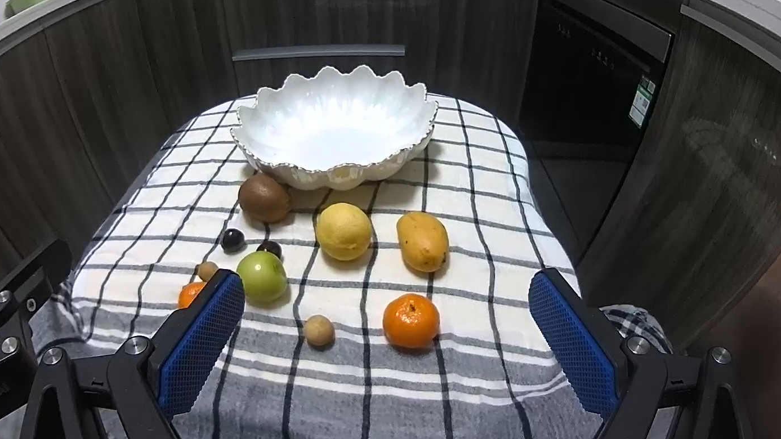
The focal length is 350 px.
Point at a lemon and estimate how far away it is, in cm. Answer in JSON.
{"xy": [341, 228], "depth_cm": 32.0}
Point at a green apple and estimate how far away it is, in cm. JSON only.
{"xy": [263, 276], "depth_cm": 28.1}
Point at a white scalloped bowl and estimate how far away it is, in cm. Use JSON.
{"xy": [331, 129], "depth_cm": 54.4}
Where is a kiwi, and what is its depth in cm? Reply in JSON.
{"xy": [263, 197], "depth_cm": 36.5}
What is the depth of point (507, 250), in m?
0.353
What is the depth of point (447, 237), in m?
0.337
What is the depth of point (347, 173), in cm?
36.9
